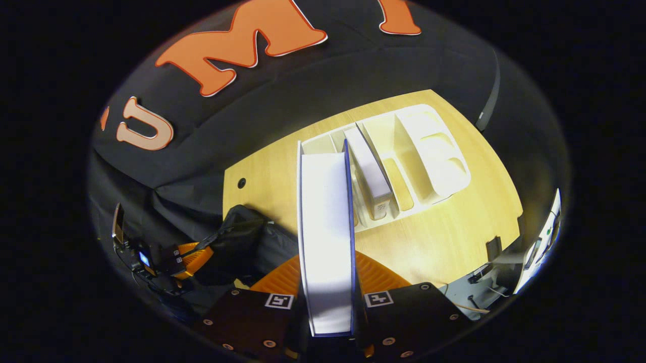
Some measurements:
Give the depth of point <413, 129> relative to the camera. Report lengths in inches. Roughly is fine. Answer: Roughly 12 inches.
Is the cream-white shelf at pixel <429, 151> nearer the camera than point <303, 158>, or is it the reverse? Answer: Point <303, 158>.
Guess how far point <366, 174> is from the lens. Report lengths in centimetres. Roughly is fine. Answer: Roughly 24 centimetres.
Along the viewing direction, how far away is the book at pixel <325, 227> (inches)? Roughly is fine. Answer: Roughly 5 inches.
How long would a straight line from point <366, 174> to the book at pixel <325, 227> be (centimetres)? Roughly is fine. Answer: Roughly 15 centimetres.
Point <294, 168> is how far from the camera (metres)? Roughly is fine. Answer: Roughly 0.59 metres.
